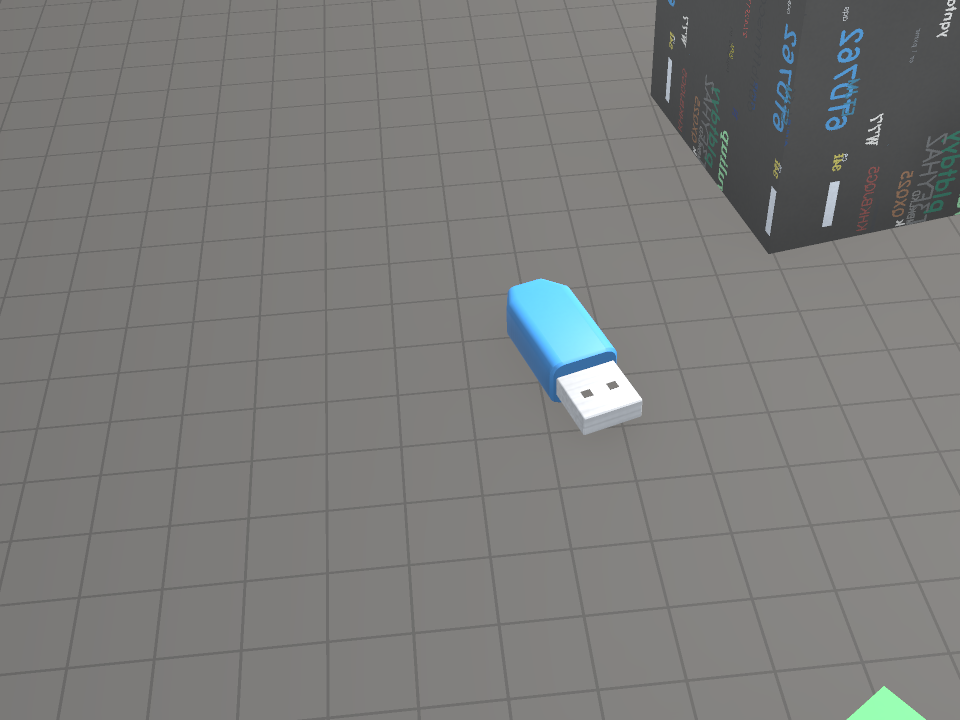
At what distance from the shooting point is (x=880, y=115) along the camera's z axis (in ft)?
0.825

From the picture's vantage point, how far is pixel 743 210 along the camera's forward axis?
0.276 metres

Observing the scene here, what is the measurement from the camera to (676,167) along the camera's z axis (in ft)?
0.969

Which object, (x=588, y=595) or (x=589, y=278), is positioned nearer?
(x=588, y=595)

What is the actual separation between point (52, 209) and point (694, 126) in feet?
0.500

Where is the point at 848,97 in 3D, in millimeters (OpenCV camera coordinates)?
(73, -52, 246)

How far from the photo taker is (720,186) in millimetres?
286

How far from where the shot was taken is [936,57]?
0.246 metres

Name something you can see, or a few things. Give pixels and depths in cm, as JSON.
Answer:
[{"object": "plug", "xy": [570, 355], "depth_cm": 23.3}]

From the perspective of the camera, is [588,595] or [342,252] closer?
[588,595]

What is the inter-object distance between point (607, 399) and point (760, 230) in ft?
0.218

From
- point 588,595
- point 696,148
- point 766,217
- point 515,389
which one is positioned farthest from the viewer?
point 696,148

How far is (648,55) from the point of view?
0.335m

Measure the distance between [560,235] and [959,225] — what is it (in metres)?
0.088

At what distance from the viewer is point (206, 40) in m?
0.350

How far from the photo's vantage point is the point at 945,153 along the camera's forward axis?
0.263 meters

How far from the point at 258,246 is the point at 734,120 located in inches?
4.28

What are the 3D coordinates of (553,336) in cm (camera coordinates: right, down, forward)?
(1.4, -0.4, 23.7)
